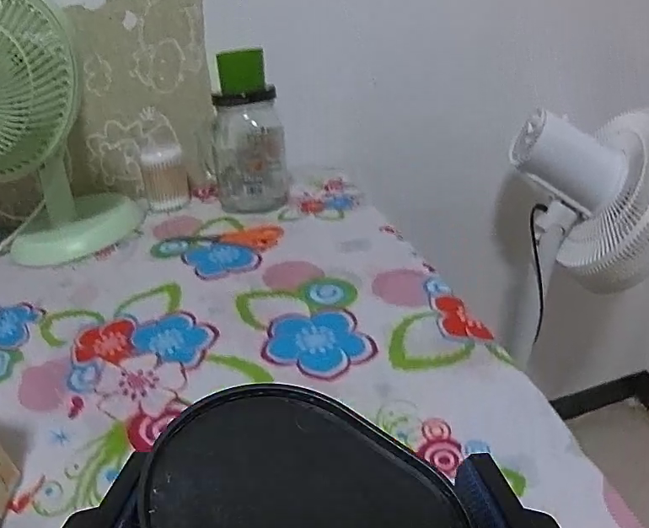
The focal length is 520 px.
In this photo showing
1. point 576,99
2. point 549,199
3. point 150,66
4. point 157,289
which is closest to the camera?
point 157,289

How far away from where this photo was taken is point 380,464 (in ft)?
0.33

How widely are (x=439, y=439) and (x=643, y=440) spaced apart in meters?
1.20

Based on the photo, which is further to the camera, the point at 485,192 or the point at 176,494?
the point at 485,192

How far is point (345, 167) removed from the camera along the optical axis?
758 millimetres

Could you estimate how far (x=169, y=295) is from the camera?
0.44 metres

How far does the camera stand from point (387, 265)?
470 millimetres

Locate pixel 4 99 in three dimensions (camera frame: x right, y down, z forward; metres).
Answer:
(-0.294, -0.163, 0.402)

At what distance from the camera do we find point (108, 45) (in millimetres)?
599

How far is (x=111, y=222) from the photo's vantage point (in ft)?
1.87

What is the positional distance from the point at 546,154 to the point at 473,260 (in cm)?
29.0

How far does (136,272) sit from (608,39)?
2.745ft

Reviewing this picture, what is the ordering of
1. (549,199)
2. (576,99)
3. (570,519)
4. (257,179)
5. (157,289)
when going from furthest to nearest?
(576,99) → (549,199) → (257,179) → (157,289) → (570,519)

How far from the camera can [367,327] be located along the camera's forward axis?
0.39 m

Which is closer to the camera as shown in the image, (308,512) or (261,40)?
(308,512)

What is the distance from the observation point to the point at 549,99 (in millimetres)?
783

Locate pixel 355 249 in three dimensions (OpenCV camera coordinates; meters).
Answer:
(0.030, -0.014, 0.505)

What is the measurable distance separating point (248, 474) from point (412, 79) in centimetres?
71.6

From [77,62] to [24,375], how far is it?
0.29m

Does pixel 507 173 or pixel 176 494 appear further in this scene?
pixel 507 173

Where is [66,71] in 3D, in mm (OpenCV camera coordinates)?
(-236, -186, 418)

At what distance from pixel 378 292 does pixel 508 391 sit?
0.15 metres

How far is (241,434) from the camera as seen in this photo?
10.3cm
